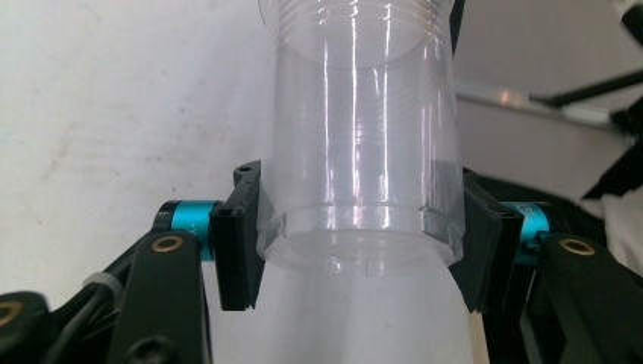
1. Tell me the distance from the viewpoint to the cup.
The cup sits about 78 mm away.
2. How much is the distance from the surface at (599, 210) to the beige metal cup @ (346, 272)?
I can't tell, because I don't see any beige metal cup.
